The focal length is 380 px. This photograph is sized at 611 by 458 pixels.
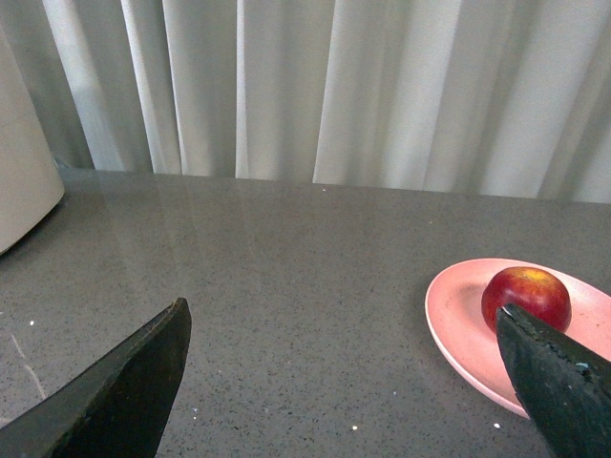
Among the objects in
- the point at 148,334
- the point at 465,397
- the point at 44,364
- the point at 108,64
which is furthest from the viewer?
the point at 108,64

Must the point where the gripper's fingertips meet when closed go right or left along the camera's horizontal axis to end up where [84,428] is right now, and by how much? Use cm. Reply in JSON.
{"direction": "left", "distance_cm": 4.4}

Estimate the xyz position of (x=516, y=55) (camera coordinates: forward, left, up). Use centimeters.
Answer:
(59.7, -33.6, 28.3)

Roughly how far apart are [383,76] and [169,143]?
41.9 centimetres

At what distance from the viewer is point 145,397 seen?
79mm

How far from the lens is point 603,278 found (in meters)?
0.491

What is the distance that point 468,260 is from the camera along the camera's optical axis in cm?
52.8

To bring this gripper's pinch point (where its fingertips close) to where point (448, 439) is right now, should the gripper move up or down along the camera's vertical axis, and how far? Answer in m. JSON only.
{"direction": "down", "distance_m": 0.148}

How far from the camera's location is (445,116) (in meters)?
0.643

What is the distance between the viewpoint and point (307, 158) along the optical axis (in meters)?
0.740

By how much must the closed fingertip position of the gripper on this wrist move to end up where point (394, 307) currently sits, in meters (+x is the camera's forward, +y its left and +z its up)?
(0.345, -0.096, -0.064)

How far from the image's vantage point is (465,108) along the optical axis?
0.634 meters

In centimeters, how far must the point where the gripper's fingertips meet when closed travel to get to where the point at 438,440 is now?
27.5

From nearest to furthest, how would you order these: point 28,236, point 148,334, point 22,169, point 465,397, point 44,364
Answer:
point 148,334 → point 465,397 → point 44,364 → point 22,169 → point 28,236

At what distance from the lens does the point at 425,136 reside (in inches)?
25.88

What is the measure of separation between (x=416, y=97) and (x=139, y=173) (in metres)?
0.576

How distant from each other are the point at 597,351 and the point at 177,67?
2.274 feet

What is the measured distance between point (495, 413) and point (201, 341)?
11.37 inches

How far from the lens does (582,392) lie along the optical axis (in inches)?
2.85

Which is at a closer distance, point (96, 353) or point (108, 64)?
point (96, 353)

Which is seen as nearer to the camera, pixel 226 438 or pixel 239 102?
pixel 226 438

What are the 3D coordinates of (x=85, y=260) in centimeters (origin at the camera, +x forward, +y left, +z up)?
(53.4, 31.0, -3.7)

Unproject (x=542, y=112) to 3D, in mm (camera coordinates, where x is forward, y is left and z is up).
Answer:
(621, -391, 202)

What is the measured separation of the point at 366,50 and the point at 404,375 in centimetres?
49.2

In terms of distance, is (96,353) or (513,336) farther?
(96,353)

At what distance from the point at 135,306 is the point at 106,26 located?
1.653 feet

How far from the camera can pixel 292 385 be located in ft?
1.168
